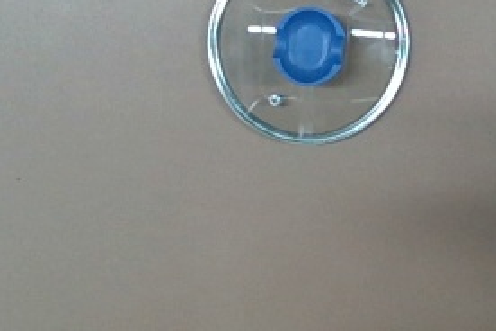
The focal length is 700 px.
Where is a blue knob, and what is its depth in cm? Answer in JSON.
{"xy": [308, 38], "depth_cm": 54.3}
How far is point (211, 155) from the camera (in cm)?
62.1
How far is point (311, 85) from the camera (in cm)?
61.3
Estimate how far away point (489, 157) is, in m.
0.629
